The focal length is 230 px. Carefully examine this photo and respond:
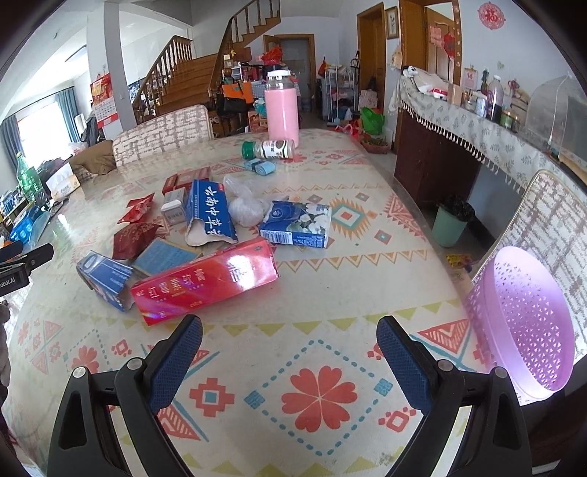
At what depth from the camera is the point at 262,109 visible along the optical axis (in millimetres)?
2102

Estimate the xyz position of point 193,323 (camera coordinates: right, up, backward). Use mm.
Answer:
(-47, -34, -99)

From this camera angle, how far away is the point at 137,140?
1.928 ft

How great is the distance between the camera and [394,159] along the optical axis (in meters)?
2.221

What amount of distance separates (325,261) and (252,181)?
216 millimetres

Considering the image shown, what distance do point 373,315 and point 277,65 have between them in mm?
3374

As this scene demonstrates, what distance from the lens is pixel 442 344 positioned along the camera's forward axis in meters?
0.153

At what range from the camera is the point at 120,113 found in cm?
173.2

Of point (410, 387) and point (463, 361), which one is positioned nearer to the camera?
point (410, 387)

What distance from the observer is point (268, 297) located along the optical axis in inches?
8.11

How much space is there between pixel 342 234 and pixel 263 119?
2.465m

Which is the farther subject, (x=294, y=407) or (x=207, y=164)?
(x=207, y=164)

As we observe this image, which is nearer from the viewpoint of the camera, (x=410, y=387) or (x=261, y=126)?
(x=410, y=387)

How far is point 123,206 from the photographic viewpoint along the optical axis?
37.3 centimetres

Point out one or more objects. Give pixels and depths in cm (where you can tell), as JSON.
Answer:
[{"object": "purple perforated basket", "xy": [528, 323]}, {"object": "open blue-and-white carton", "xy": [106, 275], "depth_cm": 16.7}, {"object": "patterned table", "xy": [330, 286], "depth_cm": 20.9}, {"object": "long red carton", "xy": [206, 283], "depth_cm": 18.2}, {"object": "torn blue box", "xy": [209, 213], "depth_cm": 26.5}, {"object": "green-capped jar", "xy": [268, 150], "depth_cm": 40.8}]

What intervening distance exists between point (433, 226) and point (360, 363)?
4.933ft

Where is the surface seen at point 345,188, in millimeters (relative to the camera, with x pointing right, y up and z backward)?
(87, 100, -333)

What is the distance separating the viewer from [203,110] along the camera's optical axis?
0.577 meters
